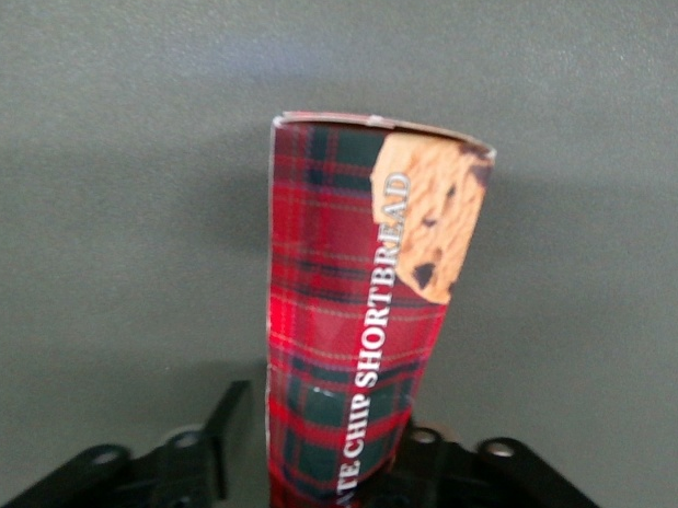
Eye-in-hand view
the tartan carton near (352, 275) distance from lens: 3.6 in.
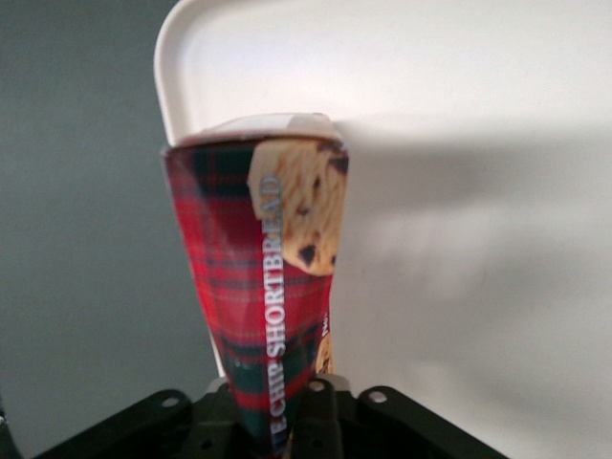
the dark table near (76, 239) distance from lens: 10.0 in.
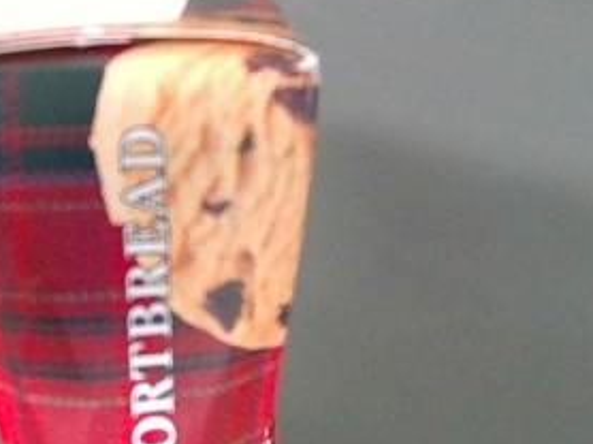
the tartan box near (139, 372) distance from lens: 3.3 in.
